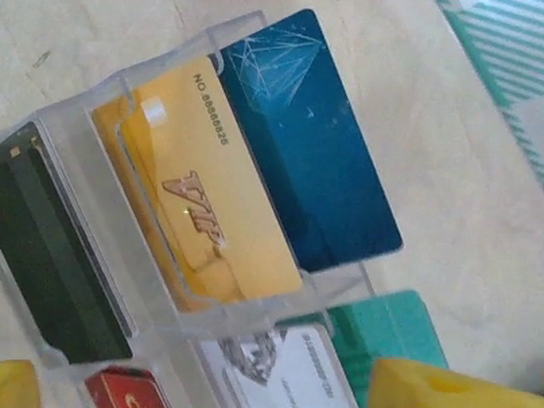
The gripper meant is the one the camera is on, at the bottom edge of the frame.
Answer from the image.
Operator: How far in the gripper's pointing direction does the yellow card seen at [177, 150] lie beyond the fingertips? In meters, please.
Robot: 0.105
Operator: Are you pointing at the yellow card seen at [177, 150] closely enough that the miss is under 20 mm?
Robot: yes
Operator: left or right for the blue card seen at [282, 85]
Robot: right
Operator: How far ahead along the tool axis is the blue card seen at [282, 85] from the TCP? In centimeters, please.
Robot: 10.5
